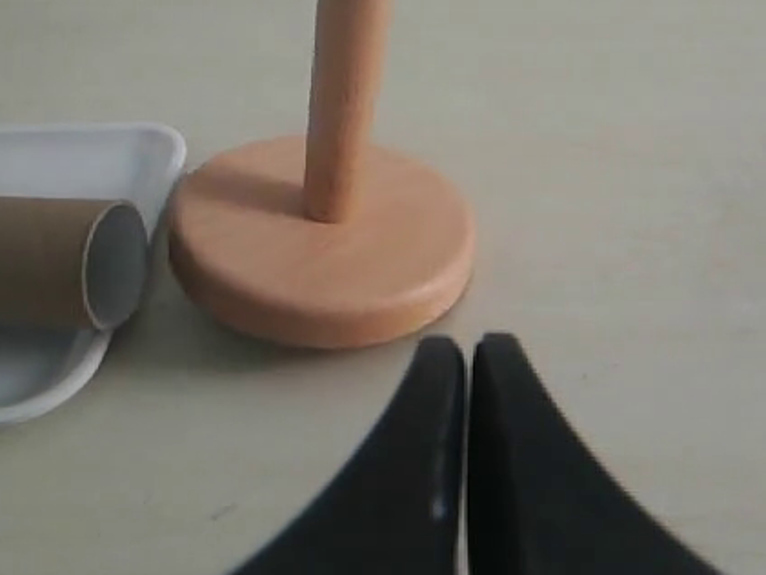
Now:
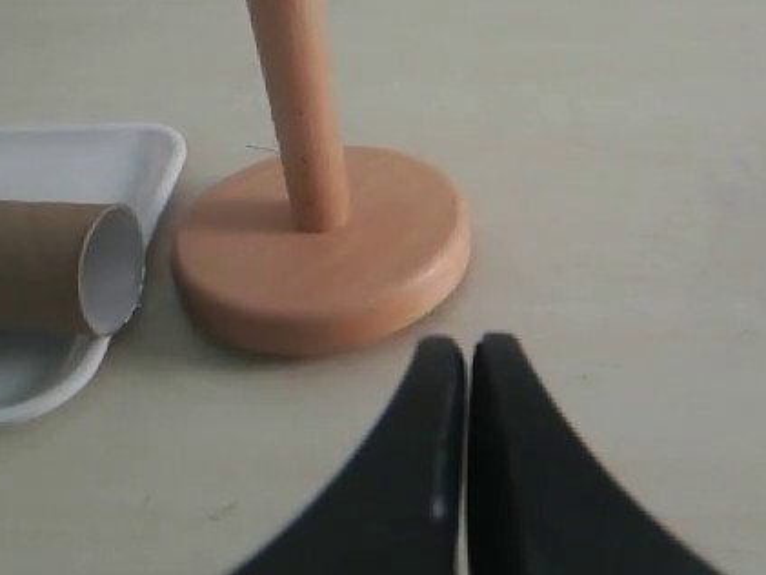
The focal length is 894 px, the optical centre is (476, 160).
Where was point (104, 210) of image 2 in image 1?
[108, 205]
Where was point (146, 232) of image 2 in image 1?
[148, 228]
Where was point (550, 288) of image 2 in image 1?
[551, 289]
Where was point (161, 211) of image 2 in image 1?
[162, 208]
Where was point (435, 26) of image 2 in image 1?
[436, 28]
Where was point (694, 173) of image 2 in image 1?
[694, 176]
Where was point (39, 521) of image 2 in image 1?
[40, 517]
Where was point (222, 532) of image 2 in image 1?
[225, 528]
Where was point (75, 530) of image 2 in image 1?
[77, 526]
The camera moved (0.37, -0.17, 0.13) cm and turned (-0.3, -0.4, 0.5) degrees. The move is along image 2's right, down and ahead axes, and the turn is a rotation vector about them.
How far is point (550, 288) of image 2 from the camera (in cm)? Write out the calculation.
In image 1: (551, 289)
Lens distortion: small
Without the rotation = (551, 289) rotated by (0.3, 0.4, -0.5) degrees = (558, 284)
Parallax in x = 558 - 550 = 8 px, too small to triangulate
Estimated depth ~ 38.5 cm
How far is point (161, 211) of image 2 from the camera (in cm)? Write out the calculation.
In image 1: (162, 208)
Lens distortion: small
Without the rotation = (162, 208) rotated by (0.3, 0.4, -0.5) degrees = (169, 206)
Parallax in x = 169 - 161 = 8 px, too small to triangulate
Estimated depth ~ 42.2 cm
